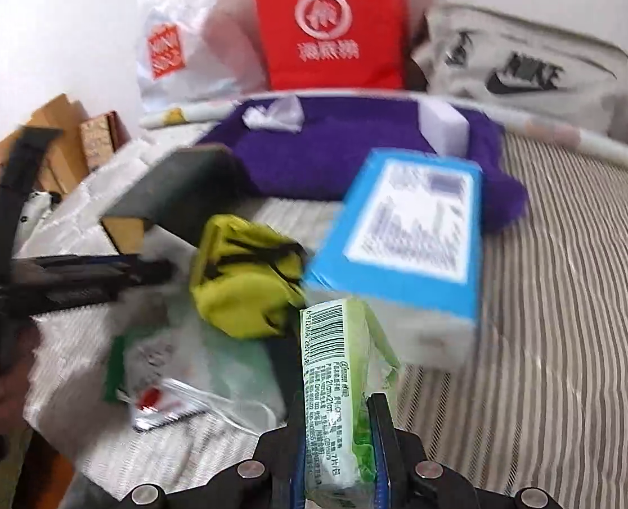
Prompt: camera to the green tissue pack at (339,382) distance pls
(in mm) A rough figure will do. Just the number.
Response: 96

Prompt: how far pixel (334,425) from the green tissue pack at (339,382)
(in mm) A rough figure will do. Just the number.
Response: 13

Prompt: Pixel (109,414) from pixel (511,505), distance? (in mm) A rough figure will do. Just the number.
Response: 244

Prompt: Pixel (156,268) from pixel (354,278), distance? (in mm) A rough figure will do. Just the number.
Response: 150

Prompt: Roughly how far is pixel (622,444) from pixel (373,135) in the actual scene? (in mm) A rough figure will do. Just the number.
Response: 409

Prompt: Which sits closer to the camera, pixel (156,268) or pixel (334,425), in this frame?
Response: pixel (334,425)

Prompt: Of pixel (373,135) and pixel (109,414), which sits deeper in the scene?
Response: pixel (373,135)

